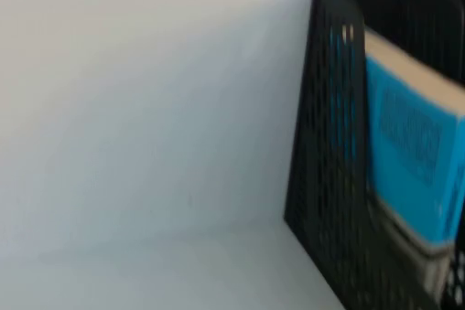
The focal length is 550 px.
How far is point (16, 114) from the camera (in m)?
0.509
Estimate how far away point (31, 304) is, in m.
0.565
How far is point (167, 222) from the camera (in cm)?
62.3
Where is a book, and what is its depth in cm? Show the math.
Location: (415, 105)
Edges: (414, 59), (418, 247)
Size in pixels = √((418 − 414)² + (247 − 59)²) = 188 px
Real size ≈ 14.6 cm
Distance from the camera = focal length × real size / size in pixels = 550 × 14.6 / 188 = 42.7 cm
